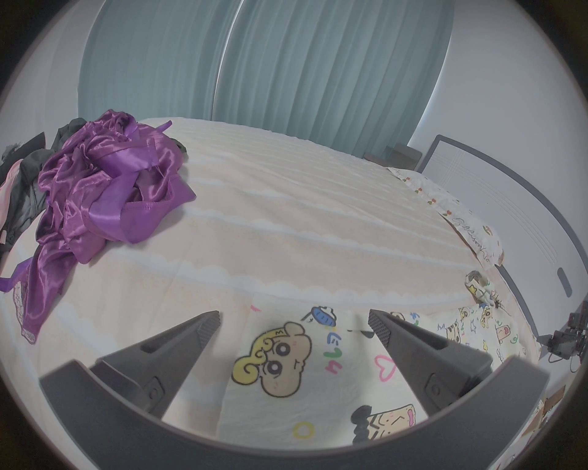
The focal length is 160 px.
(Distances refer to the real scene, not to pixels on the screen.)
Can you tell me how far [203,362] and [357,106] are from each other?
1502 millimetres

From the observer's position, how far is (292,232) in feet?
0.590

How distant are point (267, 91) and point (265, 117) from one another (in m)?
0.183

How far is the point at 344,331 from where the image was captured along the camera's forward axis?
108 mm

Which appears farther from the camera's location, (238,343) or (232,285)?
(232,285)

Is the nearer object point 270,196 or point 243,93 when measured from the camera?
point 270,196

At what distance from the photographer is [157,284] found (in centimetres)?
9.3

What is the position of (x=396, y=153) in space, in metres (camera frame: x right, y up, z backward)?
(0.941, 0.743, -1.182)

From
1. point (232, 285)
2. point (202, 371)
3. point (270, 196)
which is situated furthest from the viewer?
point (270, 196)

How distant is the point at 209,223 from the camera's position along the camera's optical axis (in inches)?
6.10

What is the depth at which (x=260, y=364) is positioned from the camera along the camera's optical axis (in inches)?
3.09

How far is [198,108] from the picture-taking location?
83.6 centimetres

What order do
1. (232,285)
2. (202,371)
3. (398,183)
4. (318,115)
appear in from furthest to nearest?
(318,115), (398,183), (232,285), (202,371)

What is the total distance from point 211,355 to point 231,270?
65 mm

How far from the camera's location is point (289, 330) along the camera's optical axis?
3.92 inches

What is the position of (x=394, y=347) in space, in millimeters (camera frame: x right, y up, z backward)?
(53, -59, -64)

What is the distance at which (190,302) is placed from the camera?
0.094m

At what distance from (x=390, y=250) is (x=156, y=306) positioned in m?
0.271

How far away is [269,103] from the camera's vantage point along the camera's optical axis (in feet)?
2.983

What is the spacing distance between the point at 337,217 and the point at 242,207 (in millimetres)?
139

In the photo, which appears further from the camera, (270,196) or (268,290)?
(270,196)

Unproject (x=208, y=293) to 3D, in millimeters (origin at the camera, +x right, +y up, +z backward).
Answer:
(-61, -42, -103)
